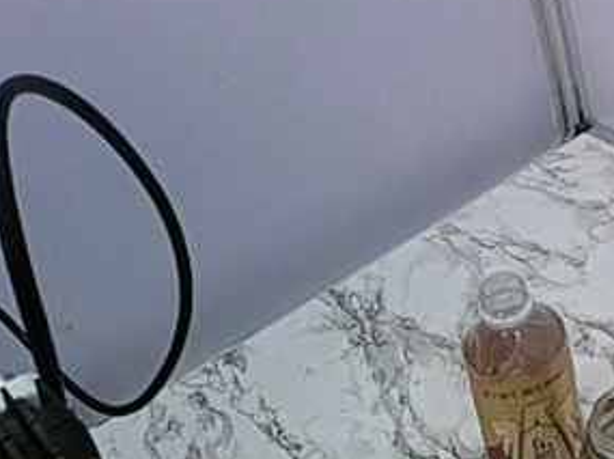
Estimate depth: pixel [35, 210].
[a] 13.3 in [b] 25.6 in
b
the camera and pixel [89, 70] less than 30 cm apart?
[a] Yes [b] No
b
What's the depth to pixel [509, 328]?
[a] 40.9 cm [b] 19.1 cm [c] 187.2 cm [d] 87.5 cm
a
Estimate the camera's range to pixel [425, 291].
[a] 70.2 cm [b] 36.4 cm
a
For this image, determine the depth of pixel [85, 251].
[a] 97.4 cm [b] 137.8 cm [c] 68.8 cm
c
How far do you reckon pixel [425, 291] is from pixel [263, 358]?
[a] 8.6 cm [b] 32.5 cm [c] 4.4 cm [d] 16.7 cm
d
